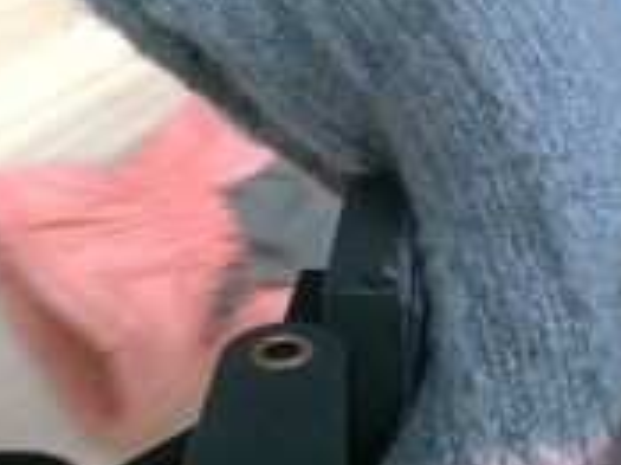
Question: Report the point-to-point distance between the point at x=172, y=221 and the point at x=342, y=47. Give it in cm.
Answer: Roughly 18.5 cm

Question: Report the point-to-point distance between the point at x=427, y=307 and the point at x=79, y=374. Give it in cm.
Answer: Roughly 19.9 cm

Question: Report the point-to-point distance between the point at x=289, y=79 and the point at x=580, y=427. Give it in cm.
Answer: Roughly 5.0 cm

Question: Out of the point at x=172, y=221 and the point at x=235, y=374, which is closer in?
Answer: The point at x=235, y=374

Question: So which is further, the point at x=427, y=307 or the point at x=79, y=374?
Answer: The point at x=79, y=374

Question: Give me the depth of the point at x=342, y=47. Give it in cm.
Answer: Roughly 8.5 cm

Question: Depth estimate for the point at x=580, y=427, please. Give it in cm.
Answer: Roughly 7.4 cm

